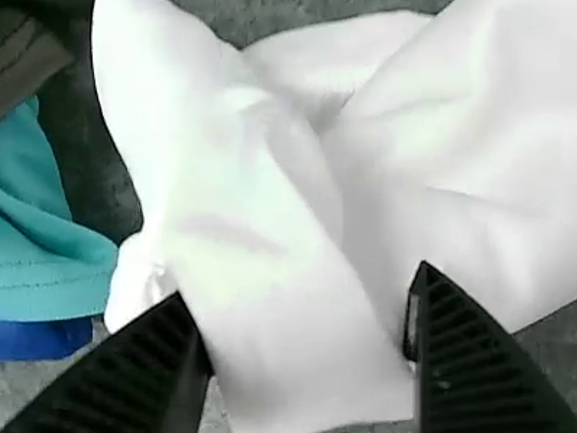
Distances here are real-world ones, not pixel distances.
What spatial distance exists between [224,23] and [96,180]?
0.248 feet

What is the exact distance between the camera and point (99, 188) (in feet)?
0.807

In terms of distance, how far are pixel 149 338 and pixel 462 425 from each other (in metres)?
0.050

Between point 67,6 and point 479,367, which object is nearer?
point 479,367

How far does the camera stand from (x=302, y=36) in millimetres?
222

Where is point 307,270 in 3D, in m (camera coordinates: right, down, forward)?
(0.004, 0.010, 0.128)

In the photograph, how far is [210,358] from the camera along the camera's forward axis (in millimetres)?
124

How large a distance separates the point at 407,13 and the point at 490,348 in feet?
0.501

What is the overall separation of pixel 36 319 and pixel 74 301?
0.011m

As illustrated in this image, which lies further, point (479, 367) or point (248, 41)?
point (248, 41)

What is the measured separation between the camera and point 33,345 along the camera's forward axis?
0.215m

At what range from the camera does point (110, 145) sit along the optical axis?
0.796ft

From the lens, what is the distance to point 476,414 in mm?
93

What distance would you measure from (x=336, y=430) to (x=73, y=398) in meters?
0.188

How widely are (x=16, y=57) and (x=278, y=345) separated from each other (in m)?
0.132

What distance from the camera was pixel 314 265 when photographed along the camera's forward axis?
0.129m

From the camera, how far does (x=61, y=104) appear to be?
240mm

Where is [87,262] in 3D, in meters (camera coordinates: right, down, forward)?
(-0.063, 0.014, 0.205)

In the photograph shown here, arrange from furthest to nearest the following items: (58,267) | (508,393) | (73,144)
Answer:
(73,144), (58,267), (508,393)

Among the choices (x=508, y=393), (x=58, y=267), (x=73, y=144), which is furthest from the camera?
(x=73, y=144)

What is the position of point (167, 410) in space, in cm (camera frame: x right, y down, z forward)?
(-1.8, 2.8, 9.7)

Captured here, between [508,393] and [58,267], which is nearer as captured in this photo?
[508,393]

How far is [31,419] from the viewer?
8.9 cm
